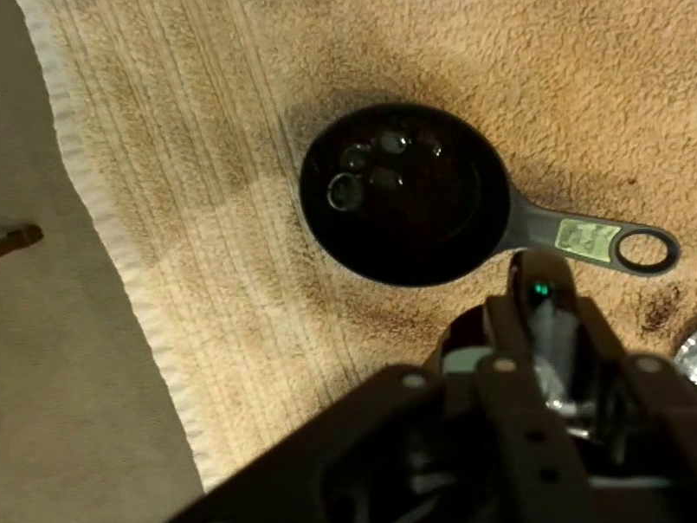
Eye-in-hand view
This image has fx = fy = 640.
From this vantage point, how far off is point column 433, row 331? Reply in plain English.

I'd say 33 centimetres.

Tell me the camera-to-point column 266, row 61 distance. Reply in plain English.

30 centimetres, roughly.

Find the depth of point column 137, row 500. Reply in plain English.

I'd estimate 133 centimetres.

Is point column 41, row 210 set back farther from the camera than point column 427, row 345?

Yep.

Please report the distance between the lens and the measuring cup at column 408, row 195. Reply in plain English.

It's 31 centimetres away.

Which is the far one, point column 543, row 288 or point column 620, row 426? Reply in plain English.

Point column 543, row 288, by depth.

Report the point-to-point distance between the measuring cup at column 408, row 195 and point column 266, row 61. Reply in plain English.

My estimate is 9 centimetres.

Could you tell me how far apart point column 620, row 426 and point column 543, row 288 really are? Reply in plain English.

~5 centimetres

